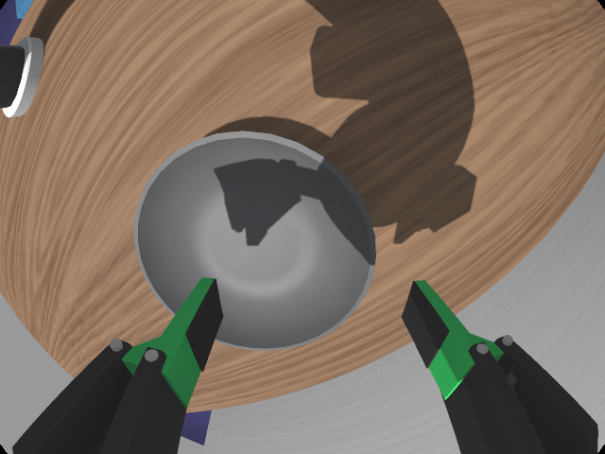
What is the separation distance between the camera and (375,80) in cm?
11.5

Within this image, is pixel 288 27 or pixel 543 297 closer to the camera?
pixel 288 27

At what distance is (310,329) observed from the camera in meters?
0.149

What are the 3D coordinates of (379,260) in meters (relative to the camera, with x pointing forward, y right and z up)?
(0.162, 0.056, -0.025)

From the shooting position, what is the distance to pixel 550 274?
0.325 metres

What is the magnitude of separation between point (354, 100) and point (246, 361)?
24.7cm

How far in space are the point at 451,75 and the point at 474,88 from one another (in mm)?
22

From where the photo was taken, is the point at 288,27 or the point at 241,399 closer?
the point at 288,27

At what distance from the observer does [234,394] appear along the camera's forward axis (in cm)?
24.1

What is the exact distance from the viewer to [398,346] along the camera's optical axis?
0.205 m

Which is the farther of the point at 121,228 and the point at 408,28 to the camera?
the point at 121,228

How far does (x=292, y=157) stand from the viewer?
10.9 centimetres

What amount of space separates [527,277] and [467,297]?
45.3cm

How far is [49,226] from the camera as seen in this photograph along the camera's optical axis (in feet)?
0.468

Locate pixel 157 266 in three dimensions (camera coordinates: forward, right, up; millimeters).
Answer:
(130, -95, -26)

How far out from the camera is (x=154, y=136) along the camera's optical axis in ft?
0.402

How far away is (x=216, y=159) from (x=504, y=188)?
21.7 centimetres
